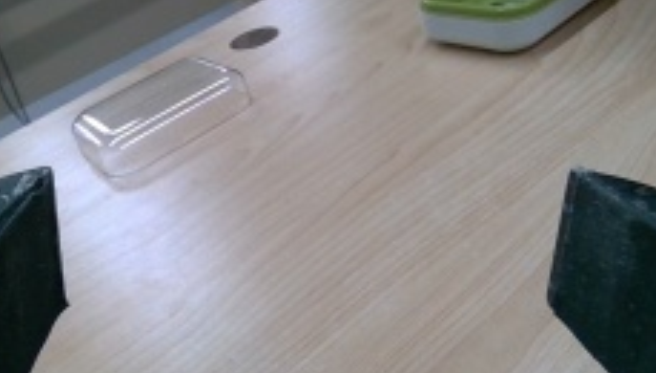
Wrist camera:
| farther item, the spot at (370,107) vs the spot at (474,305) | the spot at (370,107) |
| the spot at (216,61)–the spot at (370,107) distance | 201 millimeters |
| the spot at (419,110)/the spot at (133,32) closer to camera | the spot at (419,110) |
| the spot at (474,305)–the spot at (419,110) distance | 173 millimeters |
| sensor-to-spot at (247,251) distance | 346 millimeters |
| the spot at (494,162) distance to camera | 364 millimeters |
